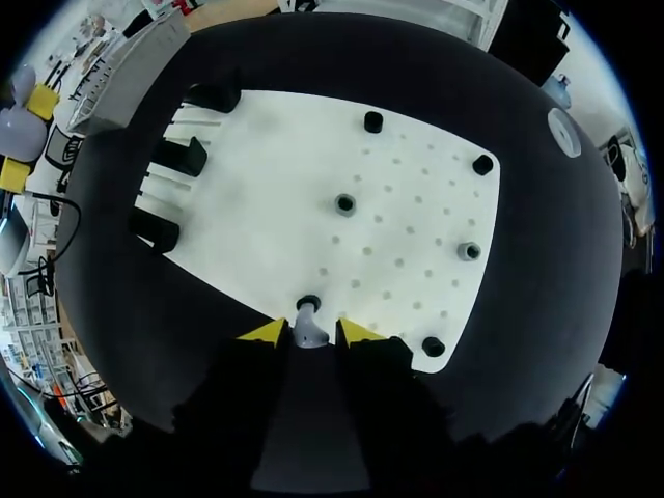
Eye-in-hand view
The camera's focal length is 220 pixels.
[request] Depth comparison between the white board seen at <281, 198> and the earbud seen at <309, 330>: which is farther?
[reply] The white board
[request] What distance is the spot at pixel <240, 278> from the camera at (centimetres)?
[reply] Approximately 13.7 centimetres
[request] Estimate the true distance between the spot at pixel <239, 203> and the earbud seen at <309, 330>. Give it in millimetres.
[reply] Approximately 95 millimetres
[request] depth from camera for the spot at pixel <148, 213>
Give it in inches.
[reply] Approximately 5.3 inches
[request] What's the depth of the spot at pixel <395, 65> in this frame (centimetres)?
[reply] Approximately 13.9 centimetres
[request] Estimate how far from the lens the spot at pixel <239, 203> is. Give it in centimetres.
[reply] Approximately 14.1 centimetres
